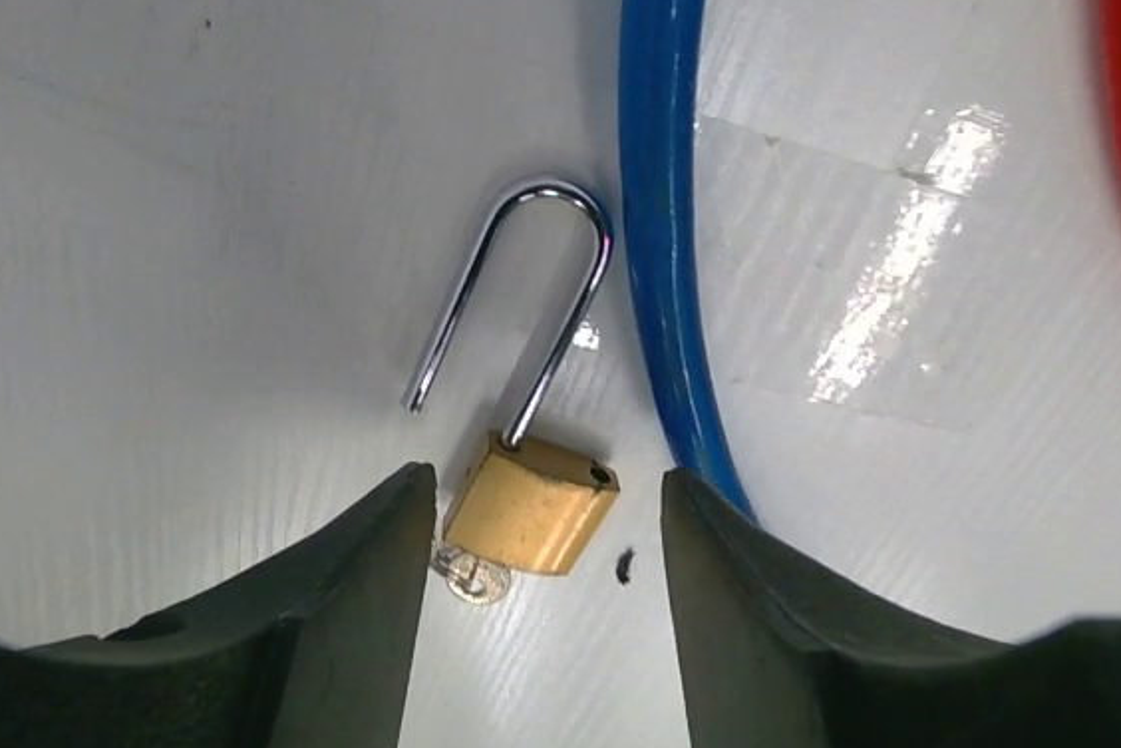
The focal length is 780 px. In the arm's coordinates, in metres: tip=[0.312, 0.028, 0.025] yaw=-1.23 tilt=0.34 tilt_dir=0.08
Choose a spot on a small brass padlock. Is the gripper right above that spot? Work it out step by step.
Small brass padlock: pixel (533, 502)
Going straight down, the gripper lands at: (541, 457)
Offset right in the image ≈ -0.001 m
Offset up in the image ≈ -0.009 m
Image right, in the arm's axes = (cos(yaw), sin(yaw)) = (cos(-1.23), sin(-1.23)) = (0.334, -0.942)
Image up, in the arm's axes = (-sin(yaw), cos(yaw)) = (0.942, 0.334)
Move = offset right × image right + offset up × image up = -0.001 × (0.334, -0.942) + (-0.009) × (0.942, 0.334) = (-0.009, -0.002) m
Goal = tip + move = (0.312, 0.028) + (-0.009, -0.002) = (0.303, 0.026) m
Distance to move = √((-0.009)² + (-0.002)²) = 0.009 m
Lined up (within 0.02 m)? 0.009 < 0.02, so yes
